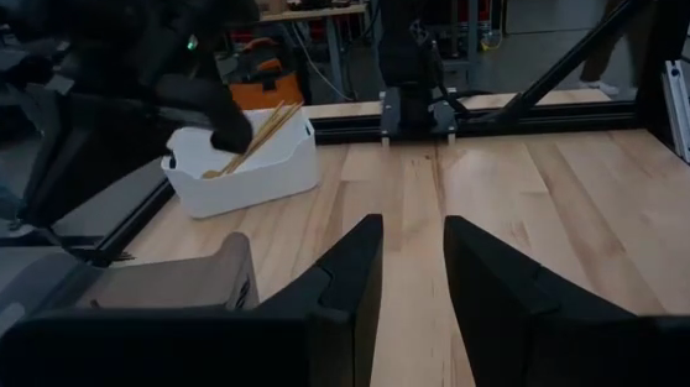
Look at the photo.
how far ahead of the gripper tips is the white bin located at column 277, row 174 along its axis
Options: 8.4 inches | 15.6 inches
15.6 inches
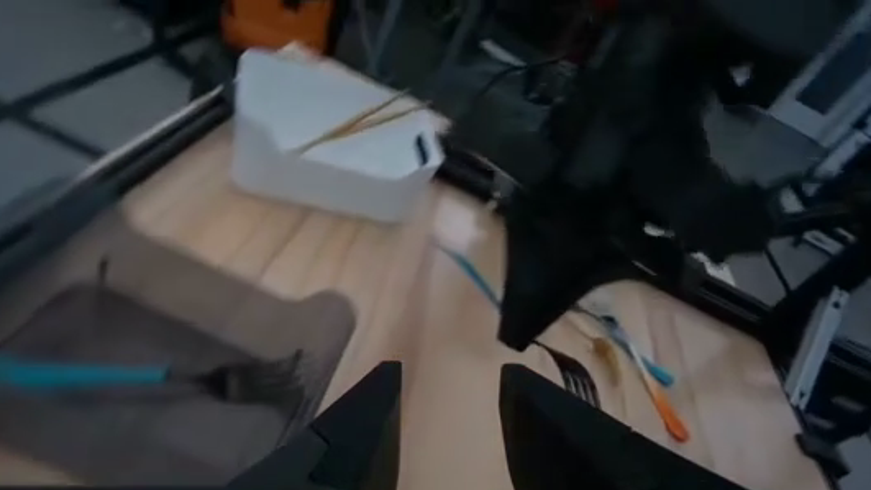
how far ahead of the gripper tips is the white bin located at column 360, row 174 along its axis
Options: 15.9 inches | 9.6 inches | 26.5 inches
15.9 inches
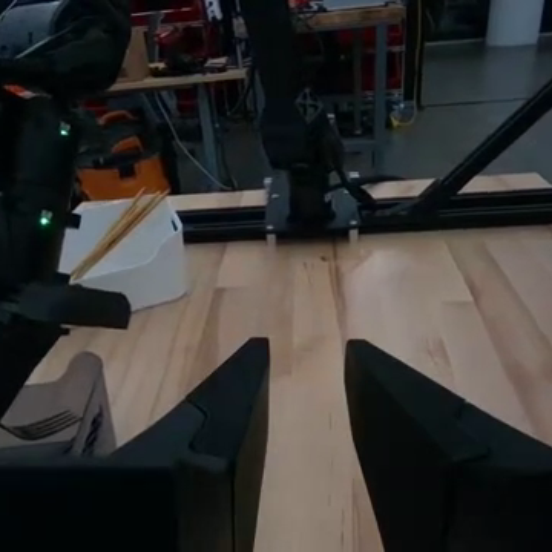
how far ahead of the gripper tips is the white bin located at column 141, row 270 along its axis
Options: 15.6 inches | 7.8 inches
15.6 inches
